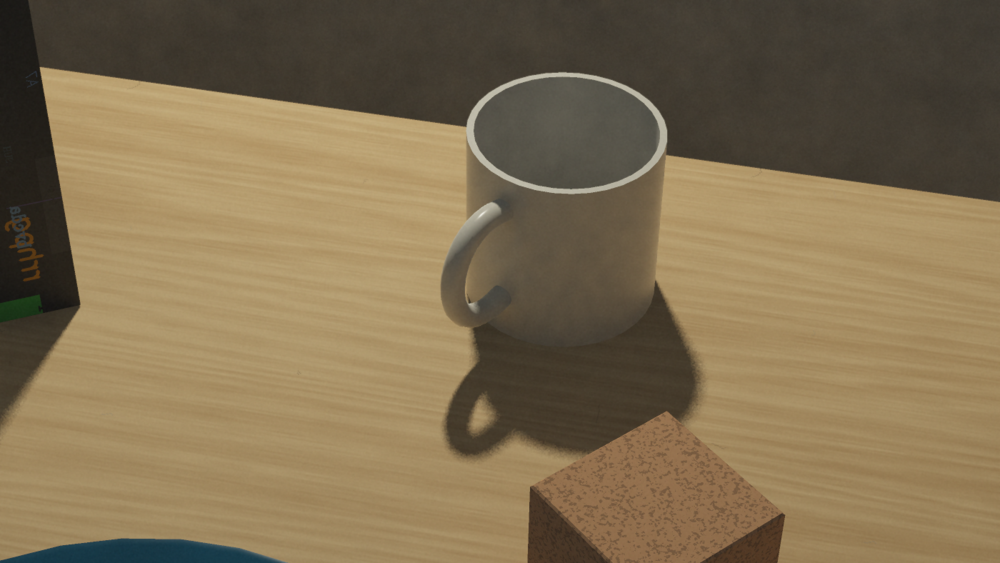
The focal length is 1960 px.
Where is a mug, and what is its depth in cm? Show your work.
Position in the image: (558, 236)
Opposite edges: (537, 344), (583, 74)
Span in pixels = √((583 − 537)² + (344 − 74)²) = 274 px
Real span ≈ 11.6 cm
Distance = focal length × real span / span in pixels = 1960 × 11.6 / 274 = 83.0 cm
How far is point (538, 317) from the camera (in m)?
0.81
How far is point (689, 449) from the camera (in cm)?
67.7
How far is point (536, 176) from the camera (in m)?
0.86
